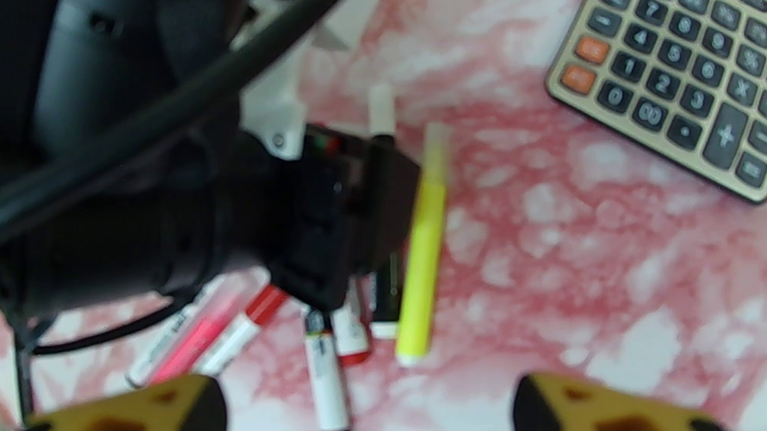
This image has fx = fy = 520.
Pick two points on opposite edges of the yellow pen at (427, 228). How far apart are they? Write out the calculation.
Real size ~ 13.3 cm
Endpoints: (409, 365), (441, 123)
Size in the image = sqrt((441 - 409)**2 + (365 - 123)**2) = 244 px
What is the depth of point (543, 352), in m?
0.239
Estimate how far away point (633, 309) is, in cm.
22.8
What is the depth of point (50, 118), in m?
0.091
